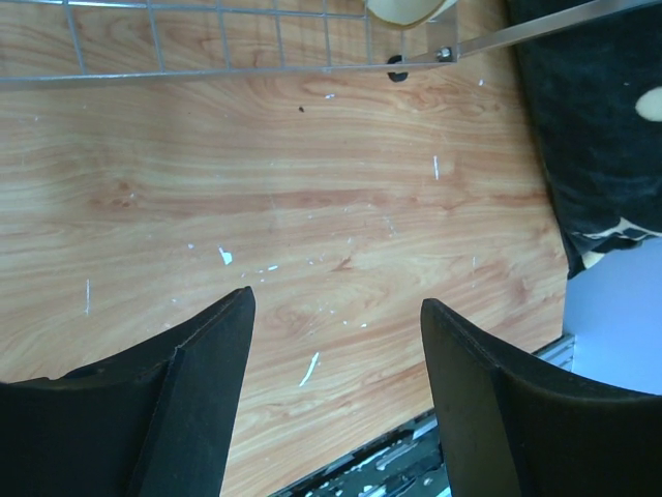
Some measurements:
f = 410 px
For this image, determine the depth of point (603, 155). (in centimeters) Roughly 45.7 centimeters
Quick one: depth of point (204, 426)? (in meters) Roughly 0.097 meters
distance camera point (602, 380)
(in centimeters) Roughly 75.2 centimeters
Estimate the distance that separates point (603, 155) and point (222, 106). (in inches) Roughly 16.6 inches
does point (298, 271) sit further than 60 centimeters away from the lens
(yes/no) No
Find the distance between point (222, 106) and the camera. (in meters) Roughly 0.287 meters
